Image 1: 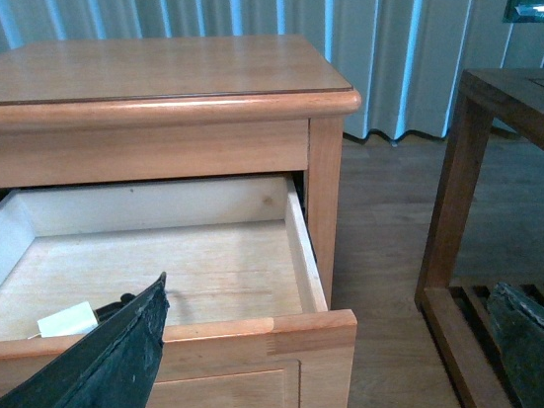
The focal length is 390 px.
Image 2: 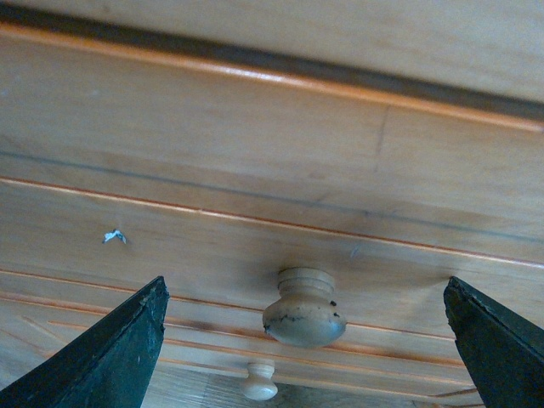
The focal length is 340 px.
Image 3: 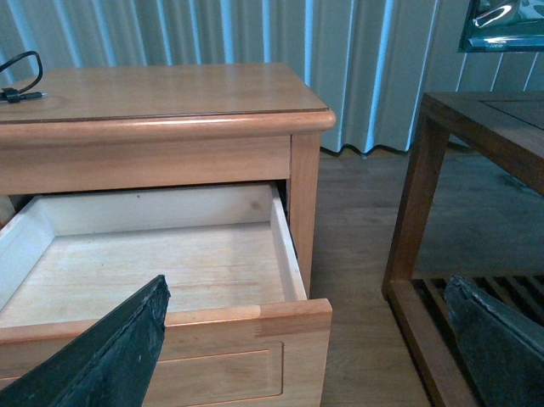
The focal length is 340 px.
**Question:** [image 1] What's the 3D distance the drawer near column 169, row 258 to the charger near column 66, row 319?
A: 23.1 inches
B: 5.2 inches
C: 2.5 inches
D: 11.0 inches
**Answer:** B

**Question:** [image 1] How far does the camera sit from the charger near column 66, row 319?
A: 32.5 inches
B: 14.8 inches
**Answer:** B

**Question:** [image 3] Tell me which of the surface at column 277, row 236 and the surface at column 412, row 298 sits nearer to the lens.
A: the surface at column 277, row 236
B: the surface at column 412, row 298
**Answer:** A

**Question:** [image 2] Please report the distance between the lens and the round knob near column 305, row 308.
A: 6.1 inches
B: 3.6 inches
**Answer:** B

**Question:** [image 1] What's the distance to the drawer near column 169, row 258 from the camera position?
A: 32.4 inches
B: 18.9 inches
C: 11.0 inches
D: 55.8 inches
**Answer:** B

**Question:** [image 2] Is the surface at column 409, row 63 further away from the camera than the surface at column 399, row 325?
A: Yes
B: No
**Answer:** B

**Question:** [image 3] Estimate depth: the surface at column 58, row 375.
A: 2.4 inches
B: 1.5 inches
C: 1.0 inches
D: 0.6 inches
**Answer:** A

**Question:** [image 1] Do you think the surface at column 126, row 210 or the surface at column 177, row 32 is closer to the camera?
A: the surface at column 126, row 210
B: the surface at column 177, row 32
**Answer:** A

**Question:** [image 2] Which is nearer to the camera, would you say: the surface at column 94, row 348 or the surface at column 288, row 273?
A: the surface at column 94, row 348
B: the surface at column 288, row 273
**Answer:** A

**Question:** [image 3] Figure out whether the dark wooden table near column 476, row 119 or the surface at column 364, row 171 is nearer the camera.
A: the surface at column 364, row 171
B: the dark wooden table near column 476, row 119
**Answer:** B

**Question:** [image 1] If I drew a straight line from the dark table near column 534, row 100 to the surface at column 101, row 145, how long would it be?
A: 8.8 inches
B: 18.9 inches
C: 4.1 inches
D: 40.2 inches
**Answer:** B

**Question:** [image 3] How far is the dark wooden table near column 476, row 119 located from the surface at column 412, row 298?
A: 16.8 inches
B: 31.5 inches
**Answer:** A

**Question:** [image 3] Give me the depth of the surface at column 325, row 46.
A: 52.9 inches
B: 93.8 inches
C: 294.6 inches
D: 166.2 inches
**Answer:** A

